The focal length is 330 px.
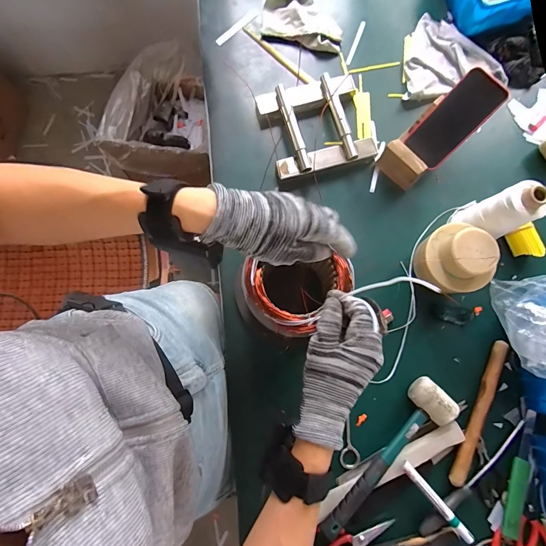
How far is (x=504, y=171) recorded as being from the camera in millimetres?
678

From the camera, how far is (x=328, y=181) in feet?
2.084

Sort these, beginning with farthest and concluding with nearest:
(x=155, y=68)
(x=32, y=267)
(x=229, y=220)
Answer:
(x=155, y=68) > (x=32, y=267) > (x=229, y=220)

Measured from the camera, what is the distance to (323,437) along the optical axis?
0.959ft

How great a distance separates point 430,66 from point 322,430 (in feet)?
2.391

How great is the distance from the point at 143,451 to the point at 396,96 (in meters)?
0.741

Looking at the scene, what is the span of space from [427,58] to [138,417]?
813mm

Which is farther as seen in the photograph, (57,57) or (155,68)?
(57,57)

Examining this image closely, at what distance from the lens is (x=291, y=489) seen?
0.293 metres

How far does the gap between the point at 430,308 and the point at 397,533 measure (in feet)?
1.191

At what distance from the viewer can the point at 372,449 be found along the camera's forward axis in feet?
1.816

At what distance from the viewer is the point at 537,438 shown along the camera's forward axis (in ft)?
1.780

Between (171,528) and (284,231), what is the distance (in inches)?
10.97

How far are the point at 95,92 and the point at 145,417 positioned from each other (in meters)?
1.636

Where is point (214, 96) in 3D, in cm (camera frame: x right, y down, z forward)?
(-11.8, -35.6, 66.9)

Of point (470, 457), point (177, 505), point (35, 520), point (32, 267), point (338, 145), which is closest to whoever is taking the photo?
point (35, 520)

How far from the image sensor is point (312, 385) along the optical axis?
31.2 cm

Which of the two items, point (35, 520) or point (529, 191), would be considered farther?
point (529, 191)

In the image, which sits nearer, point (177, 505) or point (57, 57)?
point (177, 505)

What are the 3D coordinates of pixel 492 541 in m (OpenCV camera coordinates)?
(0.346, 0.423, 0.522)

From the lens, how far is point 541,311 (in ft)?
1.613

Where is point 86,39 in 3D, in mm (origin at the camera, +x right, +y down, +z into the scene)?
(-726, -907, 1289)

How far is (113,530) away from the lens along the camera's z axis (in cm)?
19.1
